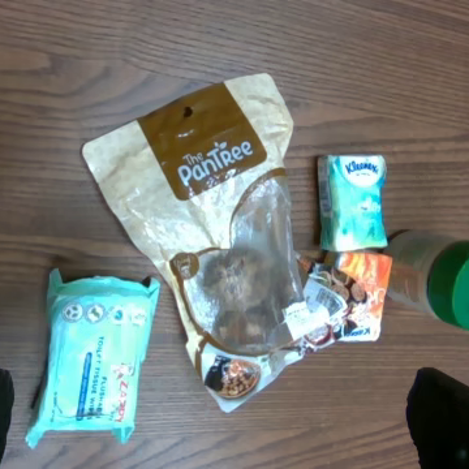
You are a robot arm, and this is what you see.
Would the fingertips overshoot the teal wipes pack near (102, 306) if the gripper advanced 3 in? Reply YES or NO.
NO.
If the camera-carrying gripper advances 5 in, do the fingertips travel past the point even with the jar? Reply YES or NO.
NO.
Moving the tan PanTree snack bag near (185, 167) horizontally to reach the teal wipes pack: right or left?
Left.
